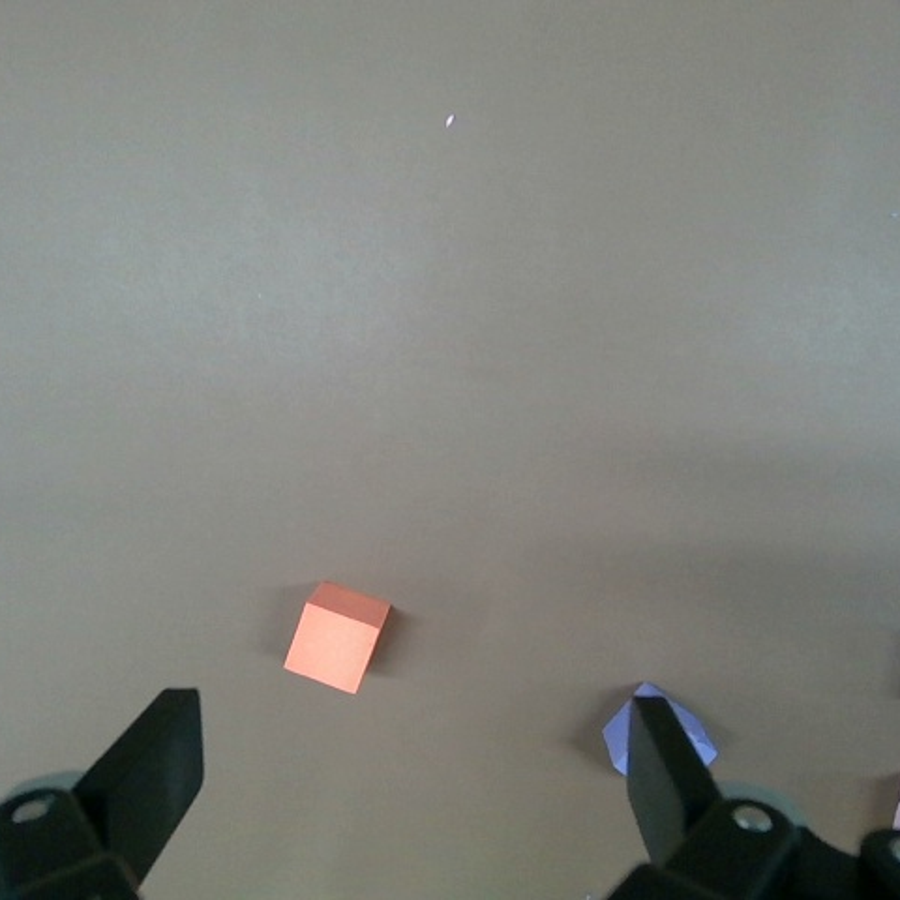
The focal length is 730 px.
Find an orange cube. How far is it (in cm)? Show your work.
Location: (340, 623)
Edge pixels: (319, 681), (354, 590)
Apparent size = sqrt((354 - 319)^2 + (681 - 590)^2) = 97 px
True size ≈ 7.8 cm
Depth = focal length * true size / apparent size = 730 * 7.8 / 97 = 58.7 cm
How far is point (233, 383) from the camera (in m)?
0.61
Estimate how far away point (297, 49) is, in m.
0.57
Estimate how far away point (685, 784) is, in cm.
11.6
